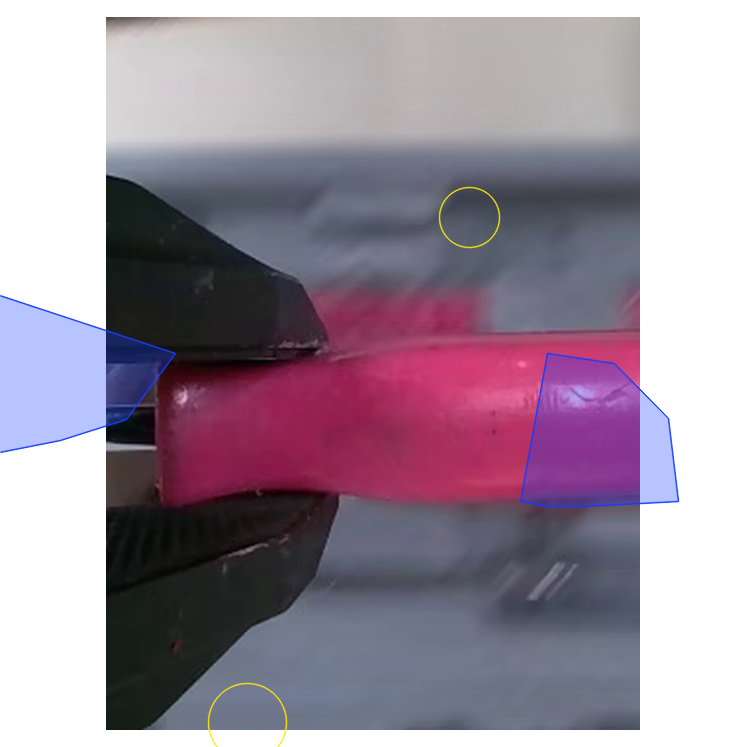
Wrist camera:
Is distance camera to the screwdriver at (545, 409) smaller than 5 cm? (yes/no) No
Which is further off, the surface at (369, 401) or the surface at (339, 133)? surface at (339, 133)
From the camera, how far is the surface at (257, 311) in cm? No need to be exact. 8
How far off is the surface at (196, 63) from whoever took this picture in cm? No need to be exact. 20
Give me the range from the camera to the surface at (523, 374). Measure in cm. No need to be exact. 9
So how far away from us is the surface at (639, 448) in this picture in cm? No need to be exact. 9
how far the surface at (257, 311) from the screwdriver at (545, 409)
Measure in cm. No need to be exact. 4
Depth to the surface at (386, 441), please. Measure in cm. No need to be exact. 9
